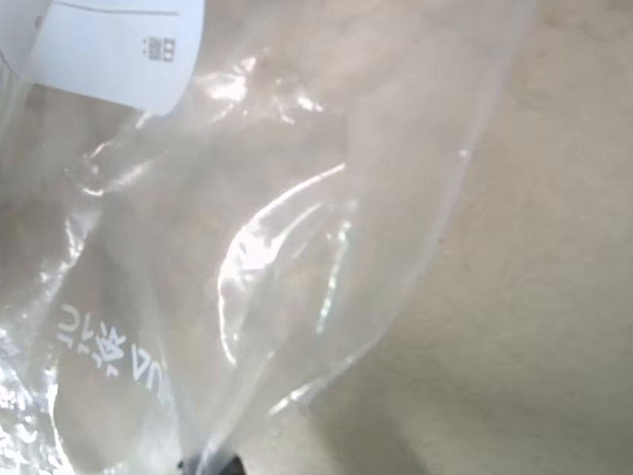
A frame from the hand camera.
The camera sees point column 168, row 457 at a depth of 13.1 centimetres.
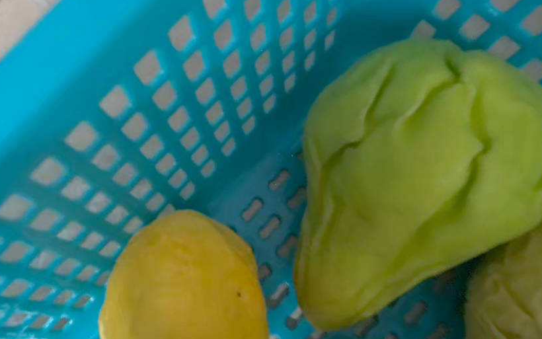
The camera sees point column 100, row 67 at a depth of 8.2 centimetres.
